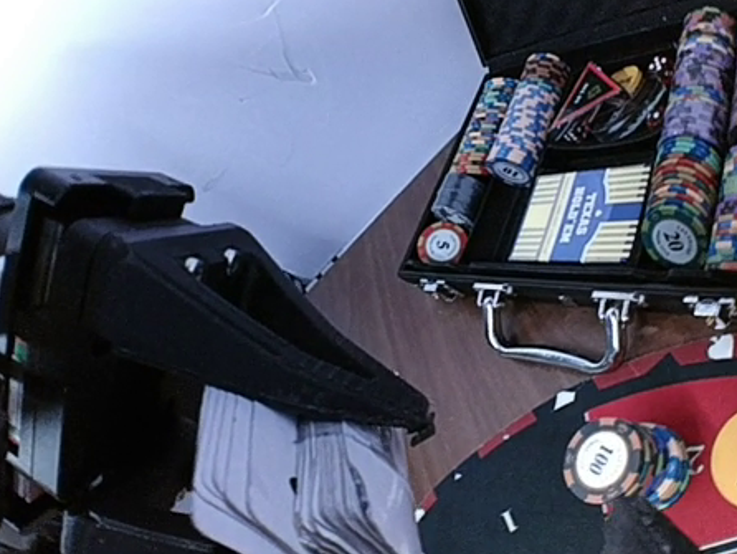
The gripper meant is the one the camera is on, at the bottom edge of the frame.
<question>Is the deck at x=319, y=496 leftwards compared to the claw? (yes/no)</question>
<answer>yes</answer>
